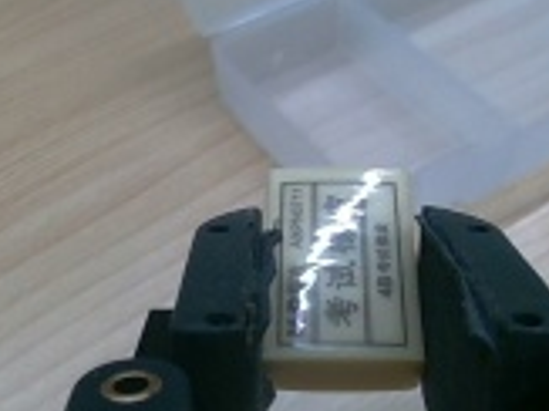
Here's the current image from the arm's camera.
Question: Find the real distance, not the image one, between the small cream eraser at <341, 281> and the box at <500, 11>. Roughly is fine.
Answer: About 16 cm apart.

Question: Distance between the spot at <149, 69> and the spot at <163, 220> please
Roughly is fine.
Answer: Roughly 6 cm in a straight line.

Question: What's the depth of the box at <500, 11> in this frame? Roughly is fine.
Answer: 23 cm or so.

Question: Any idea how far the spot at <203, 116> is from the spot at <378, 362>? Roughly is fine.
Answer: About 13 cm, straight-line.

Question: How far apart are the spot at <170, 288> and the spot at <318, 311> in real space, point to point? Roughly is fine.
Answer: The distance is about 8 cm.

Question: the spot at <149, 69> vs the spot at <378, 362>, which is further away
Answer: The more distant is the spot at <149, 69>.

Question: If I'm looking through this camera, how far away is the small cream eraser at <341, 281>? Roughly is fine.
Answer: About 10 cm from the camera.

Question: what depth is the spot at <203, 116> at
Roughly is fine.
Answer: I'd say 20 cm.

